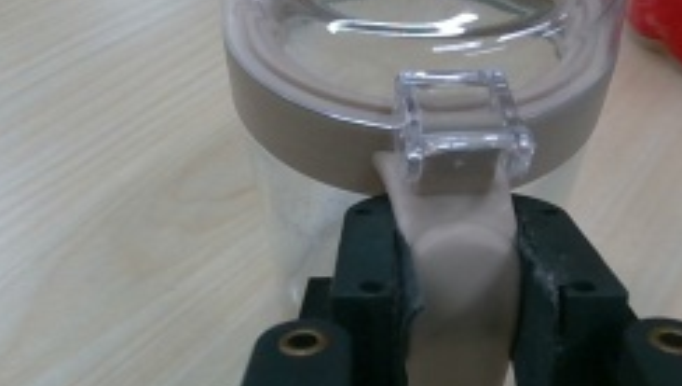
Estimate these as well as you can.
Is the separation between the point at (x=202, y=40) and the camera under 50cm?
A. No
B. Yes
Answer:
B
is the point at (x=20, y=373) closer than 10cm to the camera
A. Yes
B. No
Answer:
B
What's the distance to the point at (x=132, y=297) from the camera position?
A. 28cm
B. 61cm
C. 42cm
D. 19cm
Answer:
D
